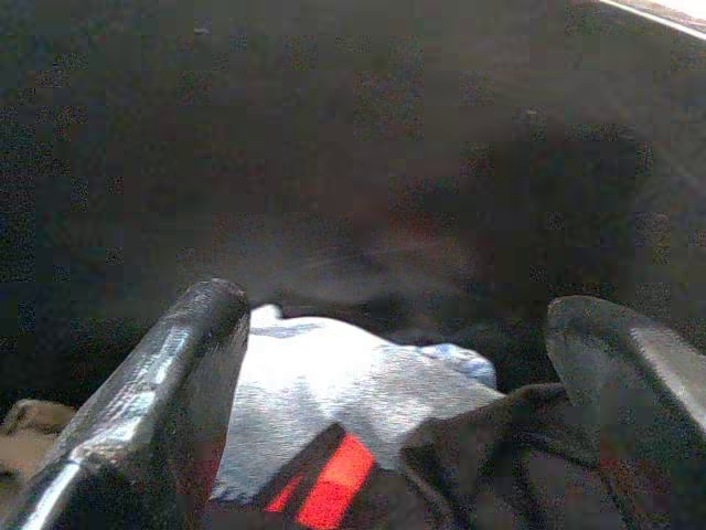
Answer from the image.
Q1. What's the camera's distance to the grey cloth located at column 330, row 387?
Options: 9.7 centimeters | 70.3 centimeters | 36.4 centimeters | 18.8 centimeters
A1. 18.8 centimeters

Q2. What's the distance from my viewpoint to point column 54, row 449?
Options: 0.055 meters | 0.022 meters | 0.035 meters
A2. 0.055 meters

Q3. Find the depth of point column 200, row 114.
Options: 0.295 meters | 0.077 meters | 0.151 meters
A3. 0.151 meters

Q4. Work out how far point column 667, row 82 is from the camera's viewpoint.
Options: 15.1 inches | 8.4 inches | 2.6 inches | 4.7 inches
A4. 4.7 inches

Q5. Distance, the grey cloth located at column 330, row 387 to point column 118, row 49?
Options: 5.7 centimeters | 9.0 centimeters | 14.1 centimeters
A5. 14.1 centimeters

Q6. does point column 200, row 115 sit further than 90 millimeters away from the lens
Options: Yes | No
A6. Yes

